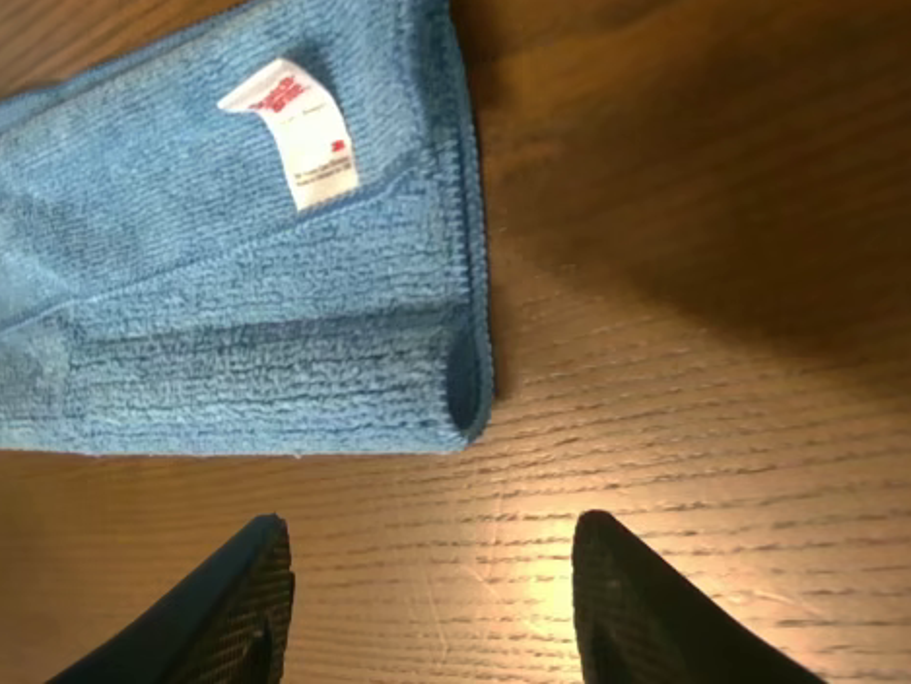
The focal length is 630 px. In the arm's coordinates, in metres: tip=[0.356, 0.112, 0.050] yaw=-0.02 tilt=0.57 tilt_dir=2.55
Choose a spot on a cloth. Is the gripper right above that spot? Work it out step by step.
Cloth: pixel (90, 284)
Spot straight below the gripper: (547, 450)
Gap right in the picture ~ -0.145 m
Gap up in the picture ~ 0.035 m
Picture right, in the arm's axes = (cos(yaw), sin(yaw)) = (cos(-0.02), sin(-0.02)) = (1.000, -0.020)
Picture up, in the arm's axes = (-sin(yaw), cos(yaw)) = (0.020, 1.000)
Move = gap right * picture right + gap up * picture up = -0.145 * (1.000, -0.020) + 0.035 * (0.020, 1.000) = (-0.144, 0.038) m
Target = tip + move = (0.356, 0.112) + (-0.144, 0.038) = (0.212, 0.150) m
Length of the move = sqrt((-0.144)**2 + 0.038**2) = 0.149 m
Lined up (within 0.02 m)? 0.149 >= 0.02, so no
